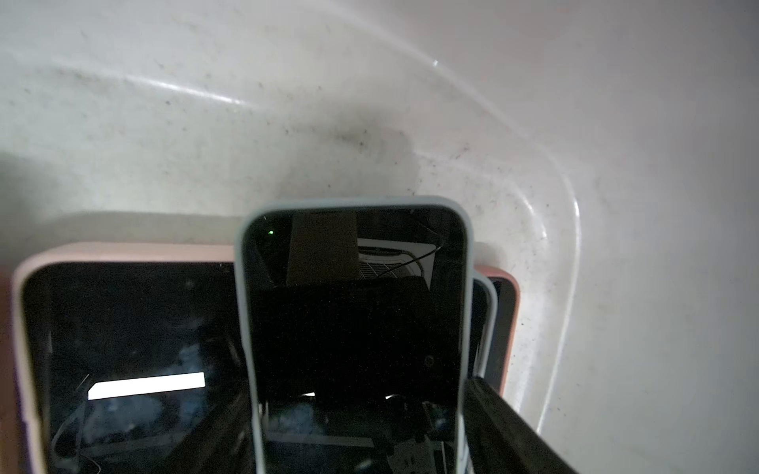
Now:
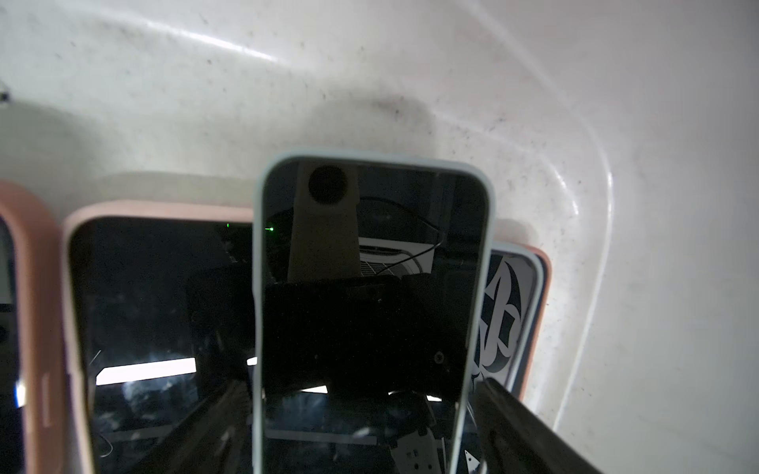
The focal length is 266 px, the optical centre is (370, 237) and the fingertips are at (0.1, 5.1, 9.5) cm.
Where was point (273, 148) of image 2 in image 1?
[237, 184]
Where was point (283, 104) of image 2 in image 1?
[246, 141]
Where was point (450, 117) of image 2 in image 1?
[414, 147]
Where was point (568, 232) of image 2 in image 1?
[540, 254]
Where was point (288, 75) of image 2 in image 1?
[249, 113]
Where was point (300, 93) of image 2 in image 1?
[262, 130]
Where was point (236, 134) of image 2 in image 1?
[198, 172]
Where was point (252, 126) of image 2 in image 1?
[214, 163]
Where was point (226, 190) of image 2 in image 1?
[190, 226]
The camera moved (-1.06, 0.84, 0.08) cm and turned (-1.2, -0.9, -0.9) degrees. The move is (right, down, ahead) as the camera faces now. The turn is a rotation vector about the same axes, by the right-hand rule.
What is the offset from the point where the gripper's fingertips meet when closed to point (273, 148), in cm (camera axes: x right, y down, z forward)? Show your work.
Match in image 1: (237, 184)
Lens distortion: small
With the camera's turn undone = (237, 184) rotated by (1.2, 0.9, 0.9) degrees = (242, 177)
Shift in x = 242 - 273 = -31 px
Pixels from centre = 242 - 370 = -128 px
Depth = (focal length · move right - pixels from centre · move ahead) / shift = (266 · (-1.06) - (-128) · 0.08) / (-31) = (-281.96 - (-10.24)) / (-31) = -271.72 / (-31) = 8.8 cm
Right of the camera ≈ -3.2 cm
Down from the camera ≈ -2.7 cm
From the fingertips = (right, down, depth) - fingertips = (-3.2, -2.7, 8.8) - (0.1, 5.1, 9.5) = (-3.3, -7.8, -0.7) cm
Is that point where the fingertips would close? no
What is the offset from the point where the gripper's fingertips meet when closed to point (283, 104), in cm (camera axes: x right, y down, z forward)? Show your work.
Match in image 1: (246, 141)
Lens distortion: small
With the camera's turn undone = (246, 141) rotated by (1.2, 0.9, 0.9) degrees = (252, 133)
Shift in x = 252 - 283 = -31 px
Pixels from centre = 252 - 370 = -118 px
Depth = (focal length · move right - pixels from centre · move ahead) / shift = (266 · (-1.06) - (-118) · 0.08) / (-31) = (-281.96 - (-9.44)) / (-31) = -272.52 / (-31) = 8.8 cm
Right of the camera ≈ -2.9 cm
Down from the camera ≈ -4.1 cm
From the fingertips = (right, down, depth) - fingertips = (-2.9, -4.1, 8.8) - (0.1, 5.1, 9.5) = (-3.0, -9.2, -0.7) cm
Is that point where the fingertips would close? no
